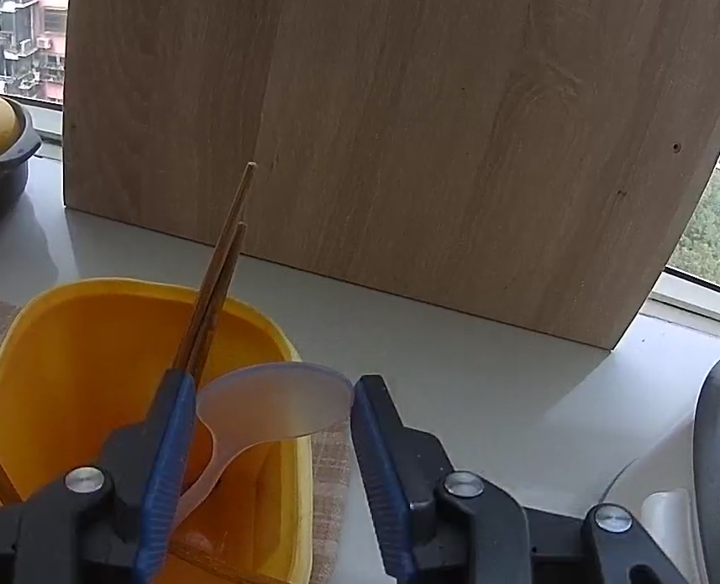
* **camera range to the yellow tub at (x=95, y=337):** 8.0 inches.
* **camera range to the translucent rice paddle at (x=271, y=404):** 5.0 inches.
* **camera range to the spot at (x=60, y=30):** 17.2 inches.
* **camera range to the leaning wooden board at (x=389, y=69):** 13.5 inches.
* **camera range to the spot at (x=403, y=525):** 3.1 inches.
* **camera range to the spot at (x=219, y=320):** 8.1 inches.
